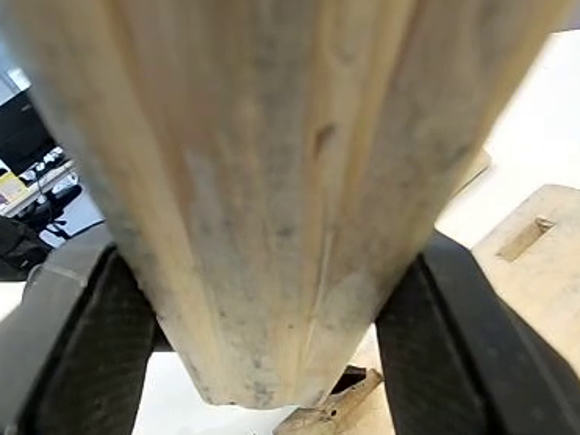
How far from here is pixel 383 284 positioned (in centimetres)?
7.5

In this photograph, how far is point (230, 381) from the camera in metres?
0.108

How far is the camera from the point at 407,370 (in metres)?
0.074

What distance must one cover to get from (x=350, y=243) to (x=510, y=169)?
364mm

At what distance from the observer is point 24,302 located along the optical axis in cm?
6.3

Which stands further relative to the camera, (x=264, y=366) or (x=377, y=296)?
(x=264, y=366)

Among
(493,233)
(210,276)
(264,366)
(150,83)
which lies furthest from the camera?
(493,233)

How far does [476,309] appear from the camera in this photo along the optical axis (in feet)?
0.212

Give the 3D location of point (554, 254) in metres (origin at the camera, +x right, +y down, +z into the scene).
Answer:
(0.145, 0.020, 0.270)

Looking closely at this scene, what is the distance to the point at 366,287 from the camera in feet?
0.247

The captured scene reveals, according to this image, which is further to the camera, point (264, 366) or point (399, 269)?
point (264, 366)

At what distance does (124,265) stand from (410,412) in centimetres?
4.9

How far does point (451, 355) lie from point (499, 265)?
0.247 m

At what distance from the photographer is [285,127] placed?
52 millimetres

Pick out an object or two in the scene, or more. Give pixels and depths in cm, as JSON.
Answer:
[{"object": "held leg", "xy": [285, 72], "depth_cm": 4.7}]

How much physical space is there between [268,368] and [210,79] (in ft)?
0.228

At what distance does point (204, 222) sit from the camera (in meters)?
0.060

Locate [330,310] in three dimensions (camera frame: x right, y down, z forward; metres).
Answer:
(0.007, 0.015, 0.080)
